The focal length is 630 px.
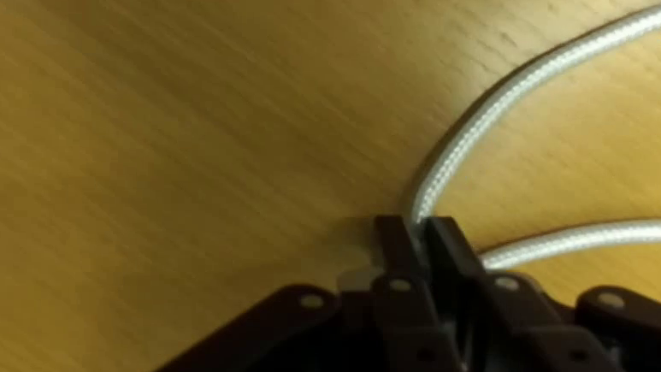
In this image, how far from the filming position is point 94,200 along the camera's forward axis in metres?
0.18

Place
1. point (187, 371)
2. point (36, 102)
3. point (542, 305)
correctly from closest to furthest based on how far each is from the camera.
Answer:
point (187, 371) < point (542, 305) < point (36, 102)

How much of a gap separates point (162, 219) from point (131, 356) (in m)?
0.04

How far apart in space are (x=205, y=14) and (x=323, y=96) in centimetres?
4.0

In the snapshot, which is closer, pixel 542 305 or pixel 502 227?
pixel 542 305

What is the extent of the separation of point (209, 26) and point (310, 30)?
0.093 ft

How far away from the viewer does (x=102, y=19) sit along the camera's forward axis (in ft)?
0.57

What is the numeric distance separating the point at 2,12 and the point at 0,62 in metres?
0.01

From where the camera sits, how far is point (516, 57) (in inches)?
6.96

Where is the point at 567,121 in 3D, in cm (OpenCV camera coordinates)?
(6.7, -1.8, 17.9)

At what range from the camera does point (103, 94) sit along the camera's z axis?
175 millimetres

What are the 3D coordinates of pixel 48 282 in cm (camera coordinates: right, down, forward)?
(-8.3, 2.8, 18.2)

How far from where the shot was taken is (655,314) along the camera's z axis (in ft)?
0.39

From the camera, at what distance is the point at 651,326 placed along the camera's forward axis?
0.377ft

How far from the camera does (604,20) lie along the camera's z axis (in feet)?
0.58

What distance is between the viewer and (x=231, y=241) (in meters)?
0.18

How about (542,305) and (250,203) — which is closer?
(542,305)

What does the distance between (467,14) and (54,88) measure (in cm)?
11.8

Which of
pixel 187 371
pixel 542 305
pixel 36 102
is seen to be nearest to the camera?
pixel 187 371

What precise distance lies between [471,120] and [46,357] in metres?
0.14

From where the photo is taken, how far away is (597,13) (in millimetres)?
176

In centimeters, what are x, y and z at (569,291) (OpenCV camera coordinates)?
(7.0, 3.1, 18.7)
